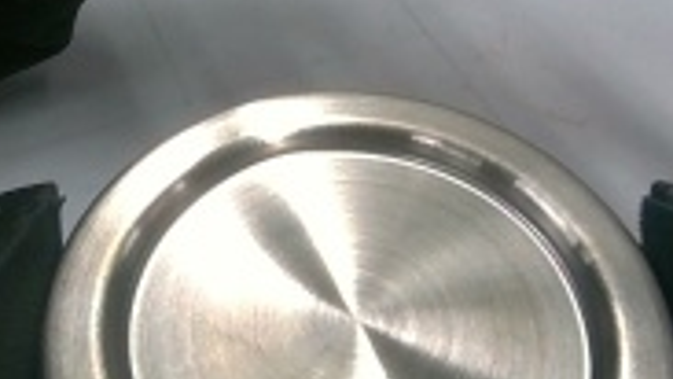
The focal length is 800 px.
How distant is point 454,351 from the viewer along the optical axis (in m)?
0.082

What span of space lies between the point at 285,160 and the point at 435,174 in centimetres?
1.7

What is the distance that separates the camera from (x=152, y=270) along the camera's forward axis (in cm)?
8.4

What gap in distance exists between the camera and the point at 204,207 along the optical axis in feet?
0.290

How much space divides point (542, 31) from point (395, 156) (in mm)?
222

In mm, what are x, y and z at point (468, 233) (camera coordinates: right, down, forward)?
(14, 5, 89)

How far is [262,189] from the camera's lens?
90mm

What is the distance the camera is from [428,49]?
0.291 metres

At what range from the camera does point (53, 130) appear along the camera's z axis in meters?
0.264

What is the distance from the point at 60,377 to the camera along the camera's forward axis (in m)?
0.076

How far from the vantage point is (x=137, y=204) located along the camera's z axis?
0.087m

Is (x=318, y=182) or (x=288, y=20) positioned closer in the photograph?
(x=318, y=182)

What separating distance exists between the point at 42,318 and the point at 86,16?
245 millimetres

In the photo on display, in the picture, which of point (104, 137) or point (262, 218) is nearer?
point (262, 218)

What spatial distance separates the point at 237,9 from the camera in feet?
1.005

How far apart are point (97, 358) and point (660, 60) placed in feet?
0.848

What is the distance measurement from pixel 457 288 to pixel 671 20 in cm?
25.3

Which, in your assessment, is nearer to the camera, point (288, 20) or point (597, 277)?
point (597, 277)

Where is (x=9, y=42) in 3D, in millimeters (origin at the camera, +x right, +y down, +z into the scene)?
(-100, -45, 237)

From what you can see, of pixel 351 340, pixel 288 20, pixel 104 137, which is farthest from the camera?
pixel 288 20

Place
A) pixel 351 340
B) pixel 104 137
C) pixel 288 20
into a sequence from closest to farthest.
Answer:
1. pixel 351 340
2. pixel 104 137
3. pixel 288 20

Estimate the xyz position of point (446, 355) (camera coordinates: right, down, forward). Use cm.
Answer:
(1.1, 1.7, 8.1)

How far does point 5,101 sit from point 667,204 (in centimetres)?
23.9
